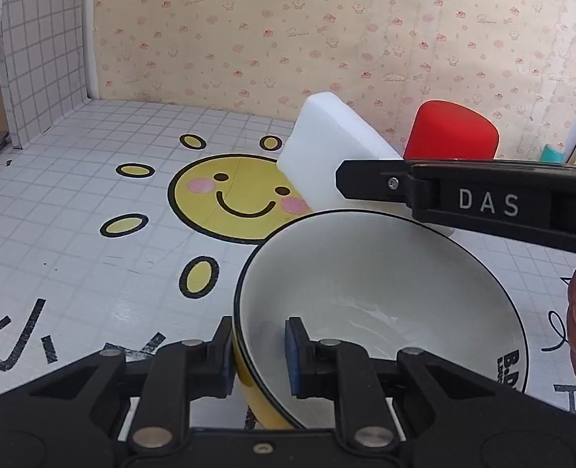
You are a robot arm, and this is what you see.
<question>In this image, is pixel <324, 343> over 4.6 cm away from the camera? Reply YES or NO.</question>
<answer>YES</answer>
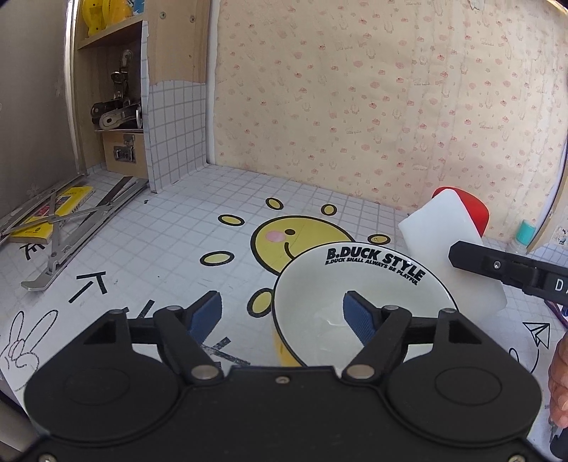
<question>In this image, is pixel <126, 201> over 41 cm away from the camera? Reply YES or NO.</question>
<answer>NO</answer>
